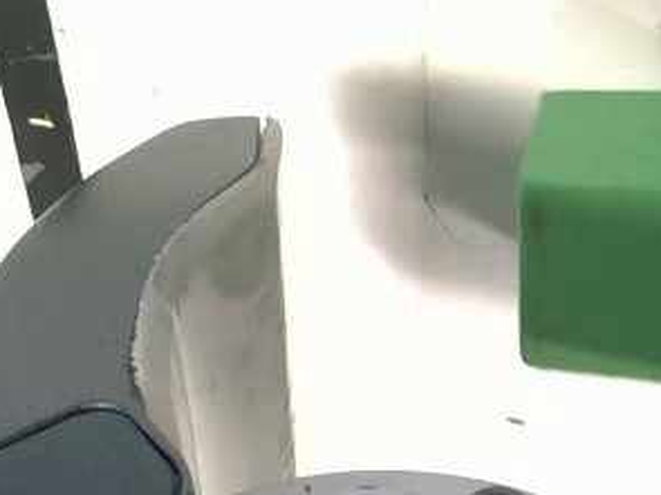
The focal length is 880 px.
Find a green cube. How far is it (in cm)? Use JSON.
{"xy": [648, 191], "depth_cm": 14.1}
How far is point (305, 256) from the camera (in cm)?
22.2
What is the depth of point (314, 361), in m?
0.240
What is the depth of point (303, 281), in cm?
22.7
